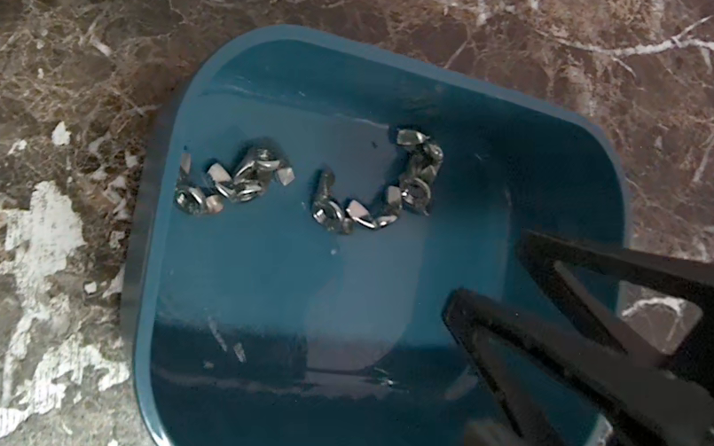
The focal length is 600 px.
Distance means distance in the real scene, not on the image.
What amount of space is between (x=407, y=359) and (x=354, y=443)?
0.238 ft

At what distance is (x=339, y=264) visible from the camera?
0.327m

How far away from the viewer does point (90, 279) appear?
251mm

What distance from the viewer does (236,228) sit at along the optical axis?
28.8cm

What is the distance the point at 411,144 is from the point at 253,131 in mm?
93

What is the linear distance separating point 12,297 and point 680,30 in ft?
1.532

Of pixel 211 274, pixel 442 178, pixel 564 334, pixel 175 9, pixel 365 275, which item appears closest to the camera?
pixel 564 334

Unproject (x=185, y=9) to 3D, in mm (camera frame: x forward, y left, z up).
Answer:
(262, 79, 93)

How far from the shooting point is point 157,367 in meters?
0.268

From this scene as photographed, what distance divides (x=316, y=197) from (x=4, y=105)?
0.157 m

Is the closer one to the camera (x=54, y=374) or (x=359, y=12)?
(x=54, y=374)

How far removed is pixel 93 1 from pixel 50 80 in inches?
1.54

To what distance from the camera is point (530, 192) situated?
378 mm

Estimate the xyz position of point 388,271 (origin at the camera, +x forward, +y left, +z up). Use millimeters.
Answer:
(346, -13, -23)

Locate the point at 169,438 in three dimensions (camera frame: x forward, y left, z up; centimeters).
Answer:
(21.4, 6.6, -7.1)

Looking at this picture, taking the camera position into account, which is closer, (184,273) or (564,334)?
(564,334)

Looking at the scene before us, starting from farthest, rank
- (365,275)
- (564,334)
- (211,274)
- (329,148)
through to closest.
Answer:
(365,275), (329,148), (211,274), (564,334)

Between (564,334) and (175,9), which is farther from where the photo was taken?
(175,9)

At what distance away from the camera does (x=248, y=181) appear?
0.930 ft

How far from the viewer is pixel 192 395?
27.3cm

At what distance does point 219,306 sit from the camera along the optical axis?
288 millimetres

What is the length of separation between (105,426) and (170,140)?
0.453ft

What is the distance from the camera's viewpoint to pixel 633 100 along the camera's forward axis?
46.0 cm
